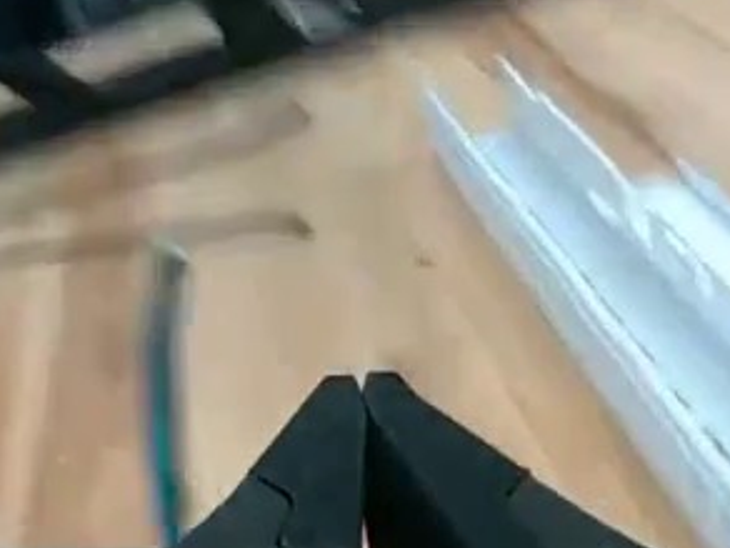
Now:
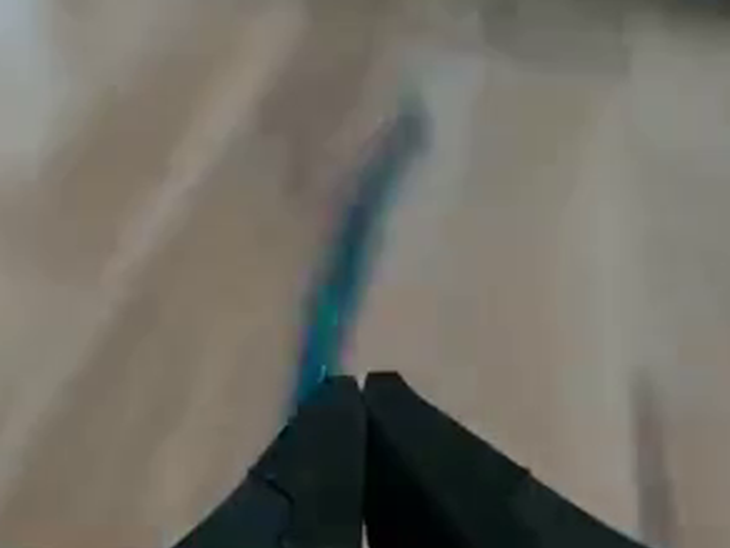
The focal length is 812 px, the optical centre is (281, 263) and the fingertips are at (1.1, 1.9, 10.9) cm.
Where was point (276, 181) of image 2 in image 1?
[90, 369]
